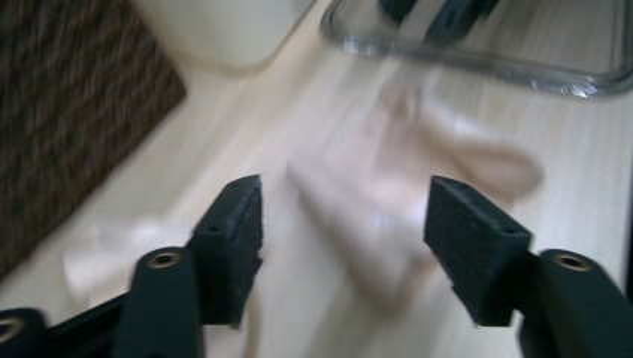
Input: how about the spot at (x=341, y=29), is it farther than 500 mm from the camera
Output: no
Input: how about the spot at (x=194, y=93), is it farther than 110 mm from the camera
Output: yes
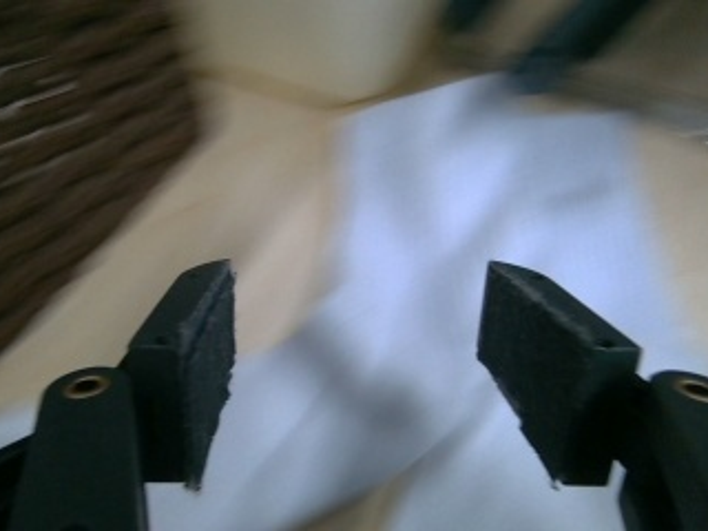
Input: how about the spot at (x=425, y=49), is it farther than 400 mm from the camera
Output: no
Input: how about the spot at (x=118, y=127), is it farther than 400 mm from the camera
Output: no
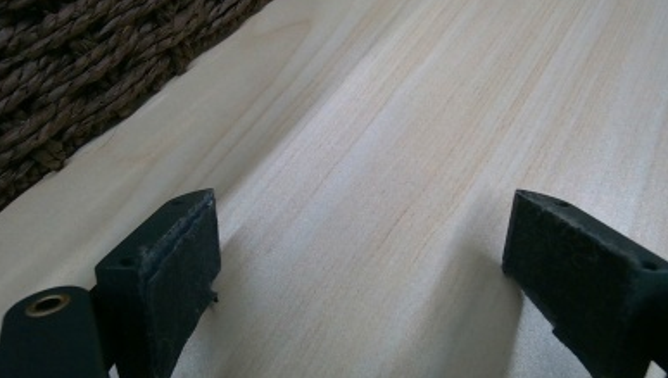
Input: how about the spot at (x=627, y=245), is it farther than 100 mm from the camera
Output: no
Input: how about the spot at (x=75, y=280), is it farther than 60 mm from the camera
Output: yes
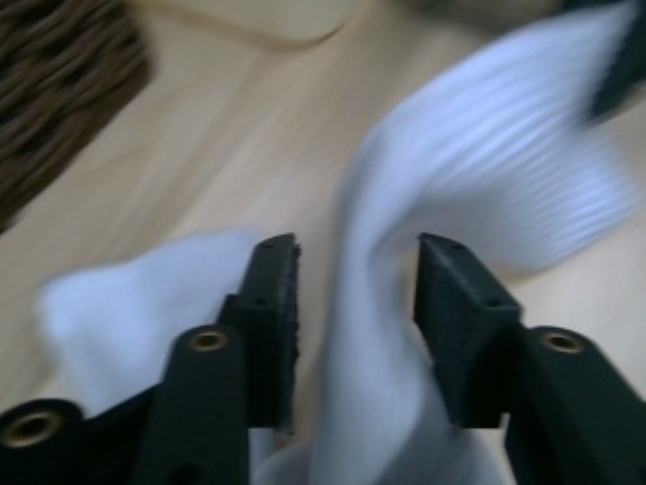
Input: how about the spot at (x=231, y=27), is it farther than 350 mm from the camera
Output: no
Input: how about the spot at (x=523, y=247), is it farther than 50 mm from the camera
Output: yes
